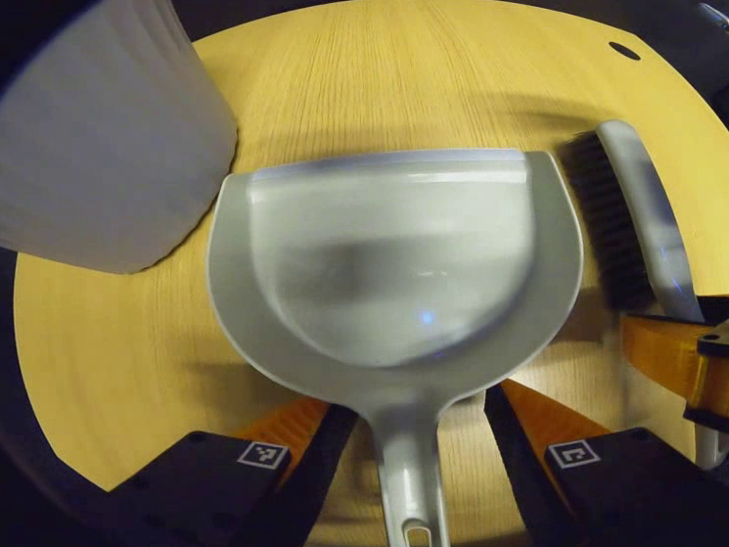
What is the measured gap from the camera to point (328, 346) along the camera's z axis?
0.496 ft

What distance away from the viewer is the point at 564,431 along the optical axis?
0.08 metres

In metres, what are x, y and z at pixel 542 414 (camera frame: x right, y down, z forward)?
(0.062, 0.059, 0.089)

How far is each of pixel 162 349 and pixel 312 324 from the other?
4.47 inches

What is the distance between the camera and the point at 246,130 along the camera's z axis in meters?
0.18

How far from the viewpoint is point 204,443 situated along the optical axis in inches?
3.01

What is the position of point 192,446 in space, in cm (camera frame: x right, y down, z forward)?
(-5.8, 6.0, 7.4)

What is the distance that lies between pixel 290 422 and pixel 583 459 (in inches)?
3.90

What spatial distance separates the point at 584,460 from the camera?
2.12 inches

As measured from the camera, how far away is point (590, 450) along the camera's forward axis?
5.7 cm

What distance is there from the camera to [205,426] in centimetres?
15.8

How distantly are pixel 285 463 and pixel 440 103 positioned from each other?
0.725 feet

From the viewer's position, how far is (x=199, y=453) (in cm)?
7.0

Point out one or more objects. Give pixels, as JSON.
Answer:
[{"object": "small broom", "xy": [631, 211]}, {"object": "white garbage bin", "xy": [93, 162]}, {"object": "wooden worktop", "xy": [113, 348]}, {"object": "grey dustpan", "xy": [395, 260]}]
